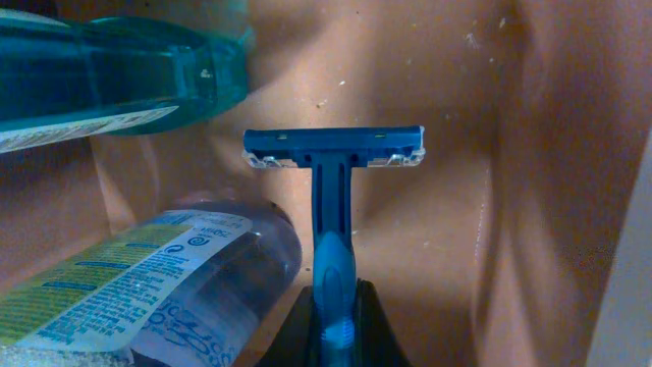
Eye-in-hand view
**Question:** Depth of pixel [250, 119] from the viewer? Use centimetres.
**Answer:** Roughly 14.6 cm from the viewpoint.

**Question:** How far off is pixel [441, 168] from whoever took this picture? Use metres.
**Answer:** About 0.135 m from the camera.

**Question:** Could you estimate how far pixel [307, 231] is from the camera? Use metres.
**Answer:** Depth: 0.157 m.

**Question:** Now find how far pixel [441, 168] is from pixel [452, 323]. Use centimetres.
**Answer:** Estimated: 7.6 cm.

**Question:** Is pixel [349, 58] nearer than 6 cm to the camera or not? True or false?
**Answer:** false

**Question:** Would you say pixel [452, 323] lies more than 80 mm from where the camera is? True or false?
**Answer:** true

